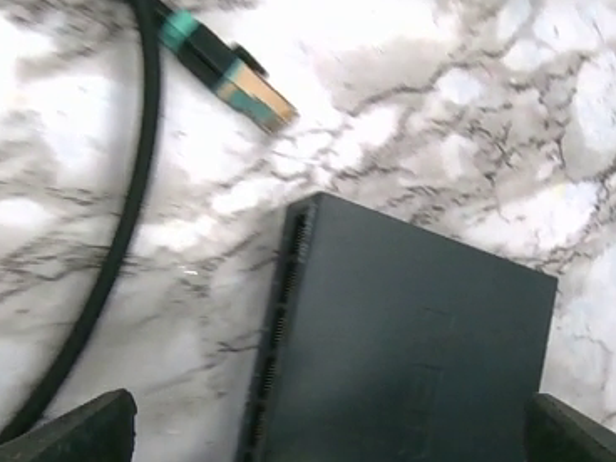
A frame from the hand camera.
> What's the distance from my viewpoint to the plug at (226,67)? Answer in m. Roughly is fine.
0.19m
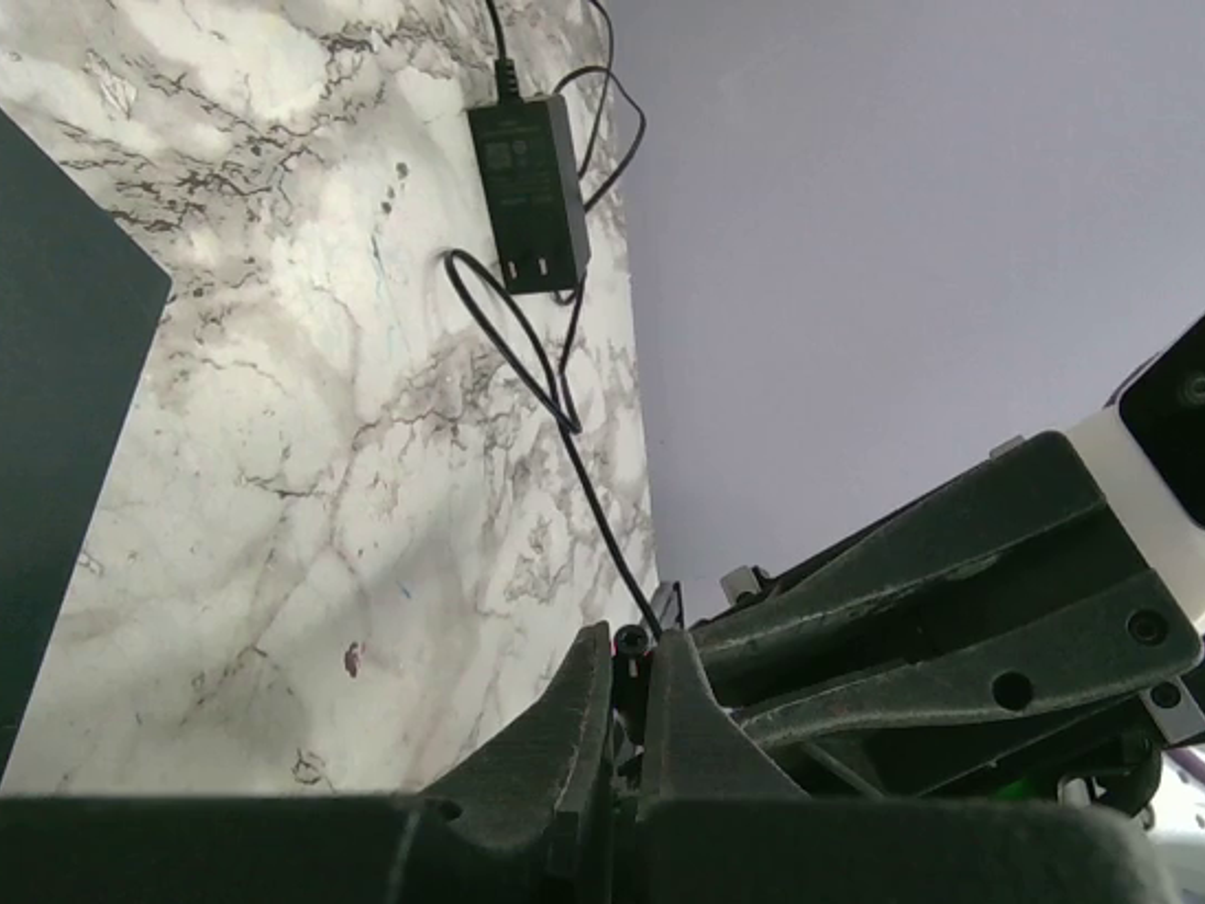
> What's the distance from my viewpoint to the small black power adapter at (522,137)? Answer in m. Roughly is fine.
0.34m
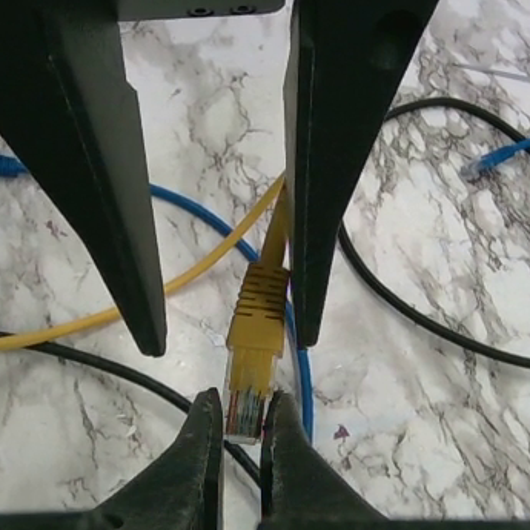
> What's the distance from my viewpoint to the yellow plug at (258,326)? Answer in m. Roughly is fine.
0.14m
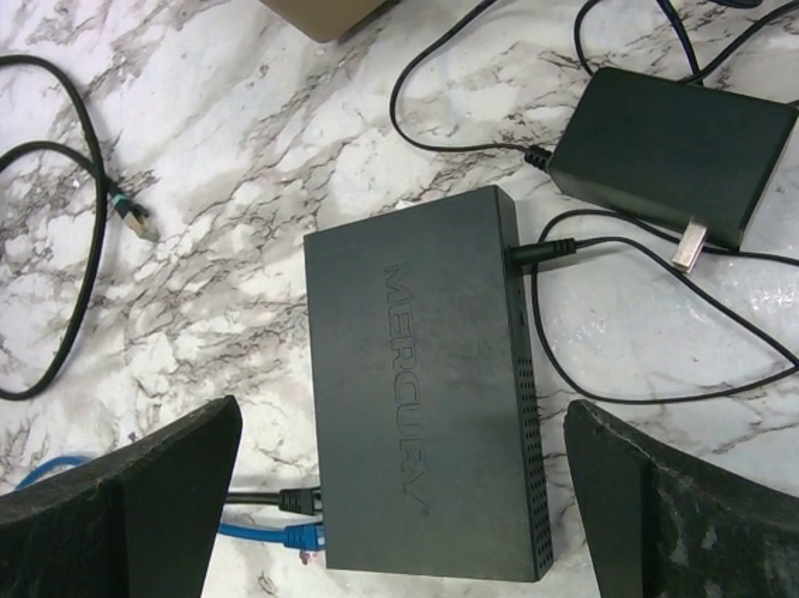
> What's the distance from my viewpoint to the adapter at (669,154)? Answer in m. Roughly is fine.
0.19m
